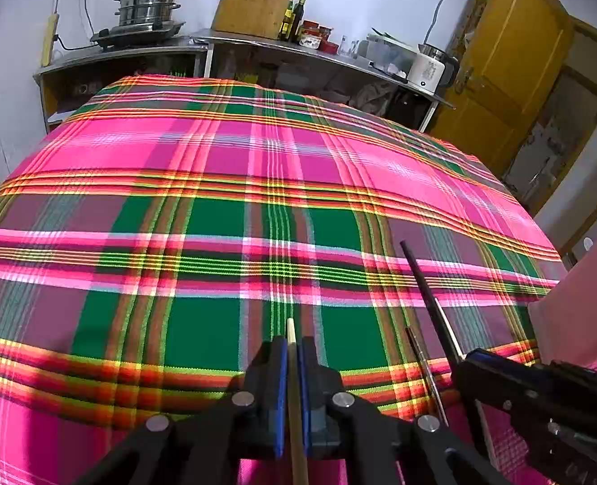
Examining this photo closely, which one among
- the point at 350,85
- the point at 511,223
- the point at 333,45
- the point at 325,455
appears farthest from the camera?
the point at 350,85

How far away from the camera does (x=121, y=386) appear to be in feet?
0.284

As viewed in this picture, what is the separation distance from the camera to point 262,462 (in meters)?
0.084

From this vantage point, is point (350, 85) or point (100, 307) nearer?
point (100, 307)

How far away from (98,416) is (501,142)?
6.804 ft

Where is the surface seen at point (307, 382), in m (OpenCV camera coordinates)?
(0.003, 0.046, 0.084)

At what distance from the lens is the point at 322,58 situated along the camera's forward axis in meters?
0.875

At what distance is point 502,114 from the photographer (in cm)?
121.0

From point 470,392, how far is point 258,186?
7.43 inches

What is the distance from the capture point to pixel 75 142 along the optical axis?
191mm

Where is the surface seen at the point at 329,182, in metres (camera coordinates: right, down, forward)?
(0.025, -0.049, 0.220)

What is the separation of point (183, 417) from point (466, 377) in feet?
0.449

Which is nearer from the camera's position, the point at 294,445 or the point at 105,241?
the point at 294,445

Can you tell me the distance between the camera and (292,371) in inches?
4.19

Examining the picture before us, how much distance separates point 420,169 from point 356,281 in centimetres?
22.4

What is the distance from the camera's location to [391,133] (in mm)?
394

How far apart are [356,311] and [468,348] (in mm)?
86

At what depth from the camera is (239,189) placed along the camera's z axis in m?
0.189

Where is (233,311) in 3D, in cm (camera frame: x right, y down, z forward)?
(-3.1, 3.3, 12.7)

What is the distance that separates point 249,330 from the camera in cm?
12.2

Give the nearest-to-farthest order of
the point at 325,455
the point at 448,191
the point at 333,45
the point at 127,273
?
the point at 325,455 < the point at 127,273 < the point at 448,191 < the point at 333,45

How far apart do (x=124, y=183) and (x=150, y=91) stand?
9.40 inches

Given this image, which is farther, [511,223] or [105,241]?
[511,223]
